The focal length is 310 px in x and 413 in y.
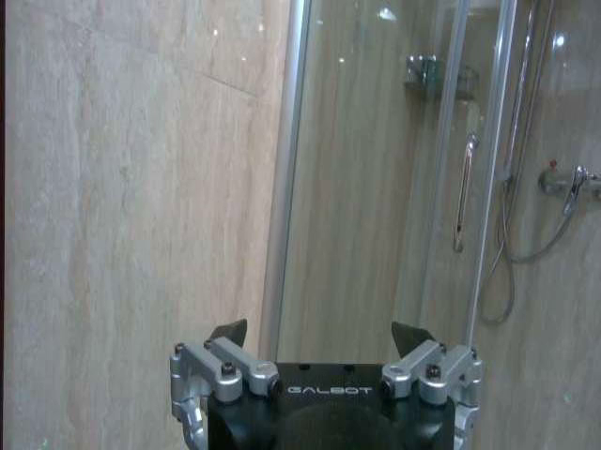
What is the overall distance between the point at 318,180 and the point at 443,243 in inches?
11.38

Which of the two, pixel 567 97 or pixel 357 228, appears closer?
pixel 357 228

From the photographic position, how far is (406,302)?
0.567 meters

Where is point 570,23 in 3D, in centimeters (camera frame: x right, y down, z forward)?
(92.8, -53.9, 106.2)

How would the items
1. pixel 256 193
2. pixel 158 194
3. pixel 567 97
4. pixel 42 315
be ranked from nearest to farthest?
1. pixel 42 315
2. pixel 158 194
3. pixel 256 193
4. pixel 567 97

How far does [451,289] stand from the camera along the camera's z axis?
52.8cm

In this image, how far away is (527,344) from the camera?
106.4cm

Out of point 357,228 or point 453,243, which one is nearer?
point 453,243

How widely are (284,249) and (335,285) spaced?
148 millimetres

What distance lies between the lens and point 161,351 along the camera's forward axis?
1.913ft

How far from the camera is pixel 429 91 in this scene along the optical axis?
0.555m

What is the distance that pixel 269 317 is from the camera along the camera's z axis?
0.740 metres

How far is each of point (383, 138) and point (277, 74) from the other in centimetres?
28.4

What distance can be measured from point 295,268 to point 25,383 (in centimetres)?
49.3

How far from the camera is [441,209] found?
528 millimetres

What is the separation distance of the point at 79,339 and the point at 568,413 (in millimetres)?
1357

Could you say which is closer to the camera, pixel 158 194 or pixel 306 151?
pixel 158 194

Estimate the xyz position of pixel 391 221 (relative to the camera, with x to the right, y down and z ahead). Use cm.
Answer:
(16.7, -1.0, 59.2)

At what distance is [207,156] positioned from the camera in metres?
0.608

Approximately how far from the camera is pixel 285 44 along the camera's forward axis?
72.7 cm

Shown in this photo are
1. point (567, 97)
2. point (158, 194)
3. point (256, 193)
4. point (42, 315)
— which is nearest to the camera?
point (42, 315)

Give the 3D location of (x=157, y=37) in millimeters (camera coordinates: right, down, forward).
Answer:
(-254, -246, 518)

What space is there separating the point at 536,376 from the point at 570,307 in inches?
8.11
